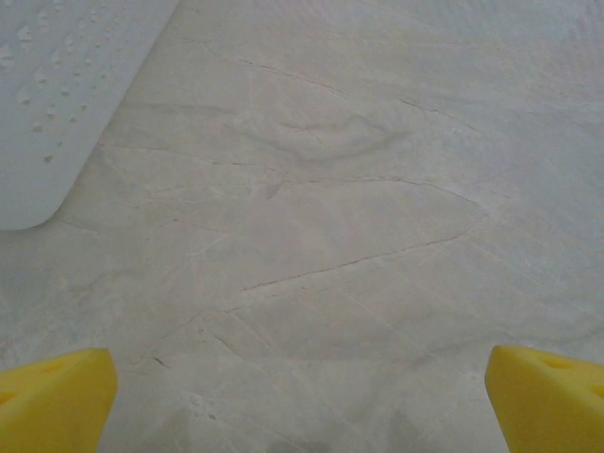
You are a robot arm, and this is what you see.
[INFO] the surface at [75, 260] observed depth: 15.4 cm
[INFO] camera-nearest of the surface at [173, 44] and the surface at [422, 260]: the surface at [422, 260]
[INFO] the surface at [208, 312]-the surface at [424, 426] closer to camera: the surface at [424, 426]
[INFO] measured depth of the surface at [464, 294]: 15.0 cm
